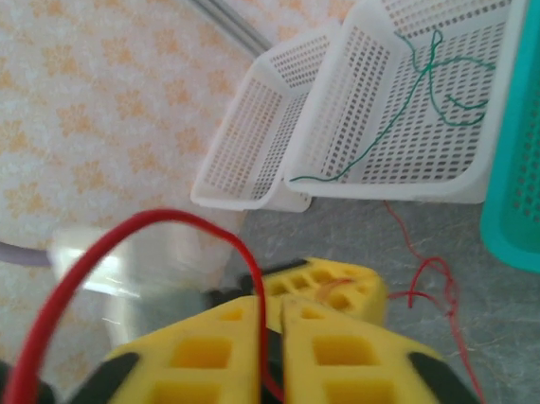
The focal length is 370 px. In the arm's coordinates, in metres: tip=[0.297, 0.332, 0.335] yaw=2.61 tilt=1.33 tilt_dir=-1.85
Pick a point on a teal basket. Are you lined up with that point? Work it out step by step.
Teal basket: at (526, 223)
Where the gripper would land if it went straight down: below the picture
Gap right in the picture ≈ 0.035 m
Gap up in the picture ≈ 0.131 m
Picture right, in the arm's axes = (cos(yaw), sin(yaw)) = (cos(2.61), sin(2.61)) = (-0.862, 0.507)
Picture up, in the arm's axes = (-sin(yaw), cos(yaw)) = (-0.507, -0.862)
Move = gap right · picture right + gap up · picture up = 0.035 · (-0.862, 0.507) + 0.131 · (-0.507, -0.862) = (-0.097, -0.095) m
Goal = tip + move = (0.297, 0.332) + (-0.097, -0.095) = (0.200, 0.237) m
Distance to move = √((-0.097)² + (-0.095)²) = 0.136 m
Lined up (within 0.02 m)? 0.136 ≥ 0.02, so no
